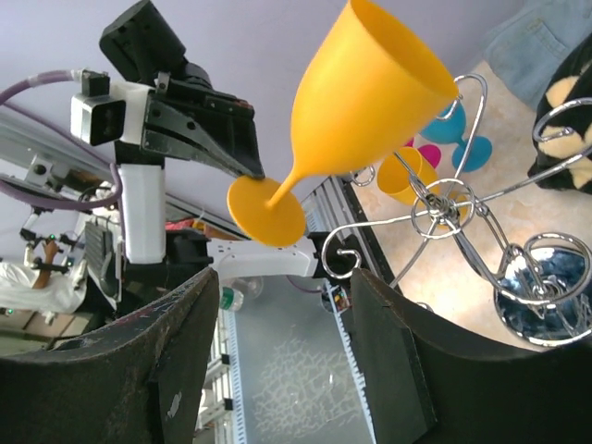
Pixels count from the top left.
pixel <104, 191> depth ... 33.0 inches
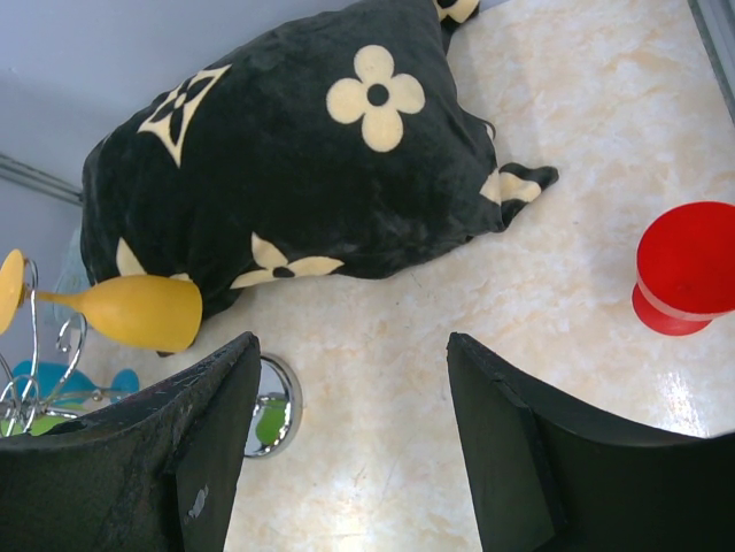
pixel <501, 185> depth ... 20.8 inches
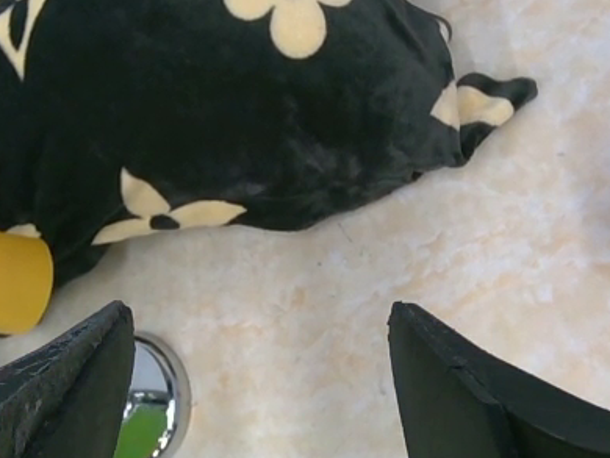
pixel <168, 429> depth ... 23.8 inches
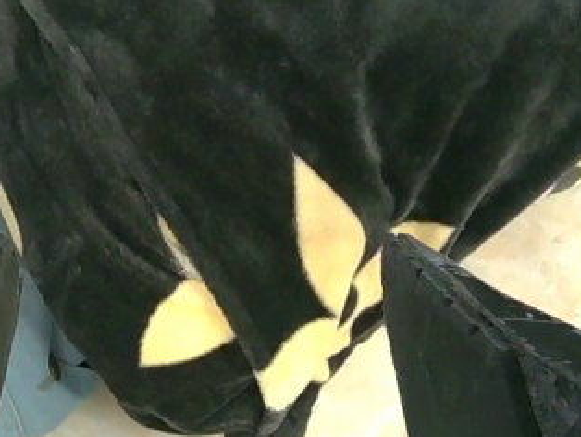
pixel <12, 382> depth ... 18.3 inches
